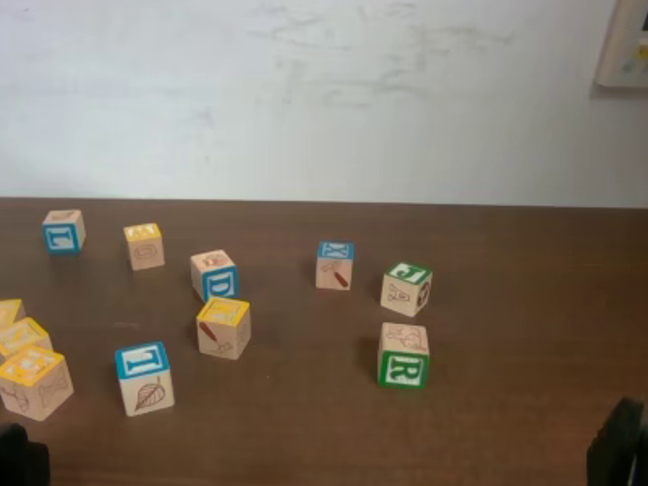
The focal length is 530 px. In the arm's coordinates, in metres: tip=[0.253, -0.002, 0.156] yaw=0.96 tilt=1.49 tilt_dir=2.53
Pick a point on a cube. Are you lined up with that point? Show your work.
Cube: pixel (141, 362)
Going straight down, the gripper lands: below the picture
Offset right in the picture ≈ -0.092 m
Offset up in the picture ≈ 0.187 m
Picture right, in the arm's axes = (cos(yaw), sin(yaw)) = (cos(0.96), sin(0.96)) = (0.574, 0.819)
Picture up, in the arm's axes = (-sin(yaw), cos(yaw)) = (-0.819, 0.574)
Move = offset right * picture right + offset up * picture up = -0.092 * (0.574, 0.819) + 0.187 * (-0.819, 0.574) = (-0.206, 0.032) m
New position = tip + move = (0.253, -0.002) + (-0.206, 0.032) = (0.047, 0.030) m
Distance to move = sqrt((-0.206)^2 + 0.032^2) = 0.208 m
Lined up (within 0.02 m)? 0.208 >= 0.02, so no
